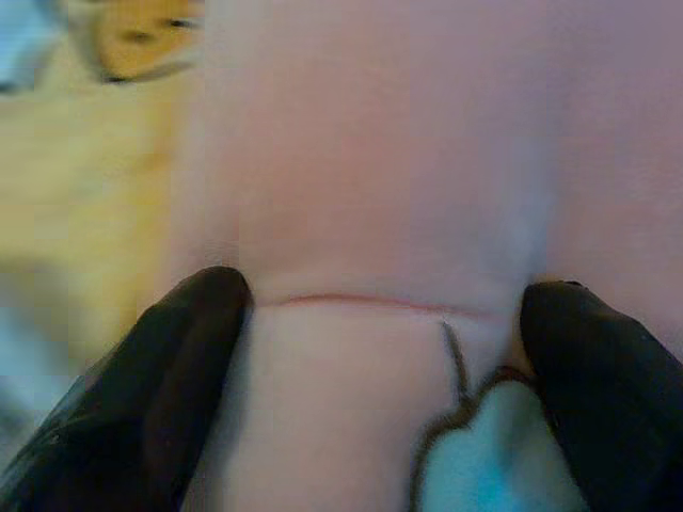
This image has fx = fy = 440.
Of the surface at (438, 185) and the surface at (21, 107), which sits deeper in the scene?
The surface at (21, 107).
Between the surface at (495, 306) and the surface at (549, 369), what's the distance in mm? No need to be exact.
Around 15 millimeters.
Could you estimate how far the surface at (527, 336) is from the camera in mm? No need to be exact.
Around 84 millimeters.
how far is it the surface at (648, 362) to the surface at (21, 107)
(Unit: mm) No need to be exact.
Around 269 millimeters.
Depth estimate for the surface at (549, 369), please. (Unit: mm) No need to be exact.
Around 81 millimeters.
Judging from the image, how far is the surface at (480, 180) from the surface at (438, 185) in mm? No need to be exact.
Around 9 millimeters.
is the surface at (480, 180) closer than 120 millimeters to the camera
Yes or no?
Yes.
